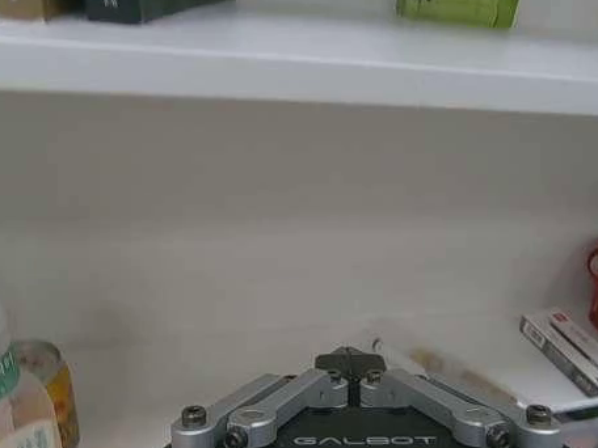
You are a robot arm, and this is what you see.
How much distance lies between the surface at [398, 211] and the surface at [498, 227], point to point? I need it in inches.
5.4 inches
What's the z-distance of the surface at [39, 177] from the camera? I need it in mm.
450 millimeters
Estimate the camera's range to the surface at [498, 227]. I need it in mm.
595 millimeters
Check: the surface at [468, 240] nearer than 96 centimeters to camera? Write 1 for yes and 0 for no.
1
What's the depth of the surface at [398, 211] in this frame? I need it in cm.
55.2 centimeters
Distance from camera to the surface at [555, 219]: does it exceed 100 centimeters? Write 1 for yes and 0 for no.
0
